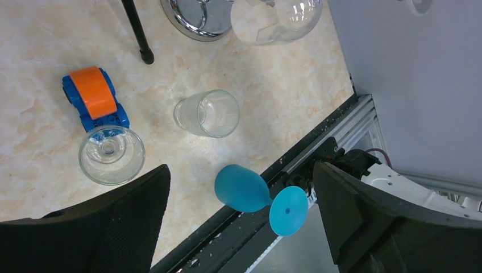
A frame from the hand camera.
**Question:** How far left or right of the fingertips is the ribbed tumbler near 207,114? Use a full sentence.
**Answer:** I need to move sideways to line up with the ribbed tumbler near 207,114, and the move is 0.051 meters to the left.

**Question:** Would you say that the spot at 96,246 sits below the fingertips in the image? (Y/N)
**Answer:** Y.

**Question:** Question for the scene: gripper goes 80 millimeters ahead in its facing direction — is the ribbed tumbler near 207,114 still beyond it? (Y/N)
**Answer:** Y

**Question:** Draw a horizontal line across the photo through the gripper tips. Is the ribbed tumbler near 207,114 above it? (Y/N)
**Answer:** Y.

